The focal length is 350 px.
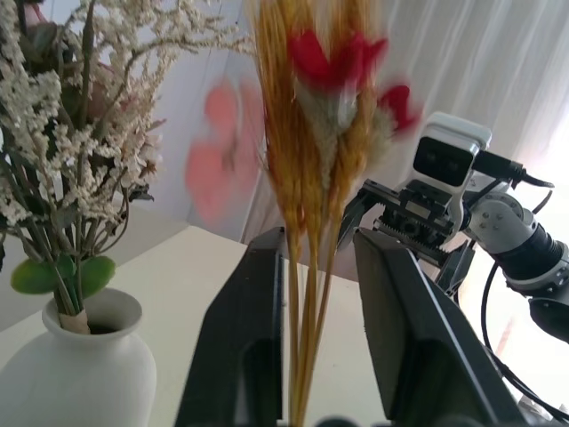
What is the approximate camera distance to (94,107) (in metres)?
0.153

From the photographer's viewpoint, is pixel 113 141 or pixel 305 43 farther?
pixel 113 141

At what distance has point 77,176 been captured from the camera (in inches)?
6.02

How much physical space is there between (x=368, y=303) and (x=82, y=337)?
0.159m

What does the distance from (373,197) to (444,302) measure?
21.6 cm

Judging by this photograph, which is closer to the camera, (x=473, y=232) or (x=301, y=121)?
(x=301, y=121)

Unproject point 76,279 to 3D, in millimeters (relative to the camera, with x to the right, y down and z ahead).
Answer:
(-108, 34, 180)

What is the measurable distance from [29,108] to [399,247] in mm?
140

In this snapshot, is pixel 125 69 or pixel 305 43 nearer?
pixel 305 43

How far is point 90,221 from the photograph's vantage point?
0.173 meters

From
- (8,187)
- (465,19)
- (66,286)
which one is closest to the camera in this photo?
(8,187)

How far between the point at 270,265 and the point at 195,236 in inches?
25.99

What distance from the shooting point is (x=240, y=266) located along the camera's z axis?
0.247 ft

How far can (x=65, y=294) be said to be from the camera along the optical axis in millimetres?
180

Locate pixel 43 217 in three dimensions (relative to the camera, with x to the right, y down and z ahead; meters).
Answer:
(-0.107, 0.001, 0.154)

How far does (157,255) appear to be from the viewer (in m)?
0.577

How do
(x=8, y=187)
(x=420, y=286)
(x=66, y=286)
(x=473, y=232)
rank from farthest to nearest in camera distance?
(x=473, y=232) > (x=66, y=286) > (x=8, y=187) > (x=420, y=286)

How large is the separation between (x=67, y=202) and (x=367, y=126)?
13.1 centimetres

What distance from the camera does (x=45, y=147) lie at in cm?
13.7

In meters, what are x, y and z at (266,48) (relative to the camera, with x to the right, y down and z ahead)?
(-0.005, -0.048, 0.100)

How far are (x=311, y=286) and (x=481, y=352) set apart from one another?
54mm

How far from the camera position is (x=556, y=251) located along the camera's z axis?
1.055 ft

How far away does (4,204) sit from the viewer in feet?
0.462
